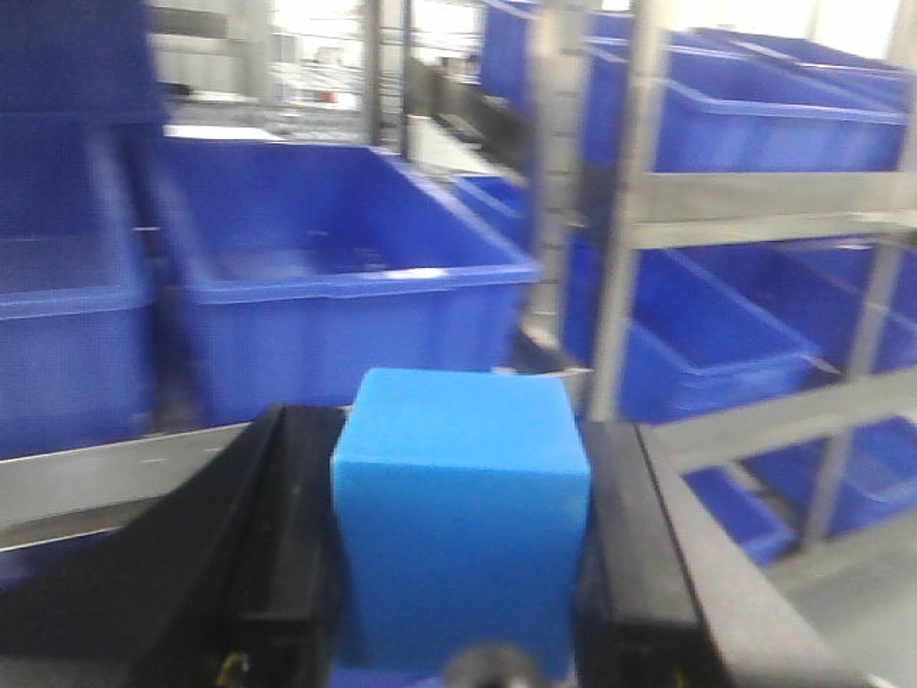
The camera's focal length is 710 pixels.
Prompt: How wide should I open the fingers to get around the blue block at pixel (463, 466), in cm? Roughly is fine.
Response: 3 centimetres

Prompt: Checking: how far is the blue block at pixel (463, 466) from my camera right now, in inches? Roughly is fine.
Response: 4 inches

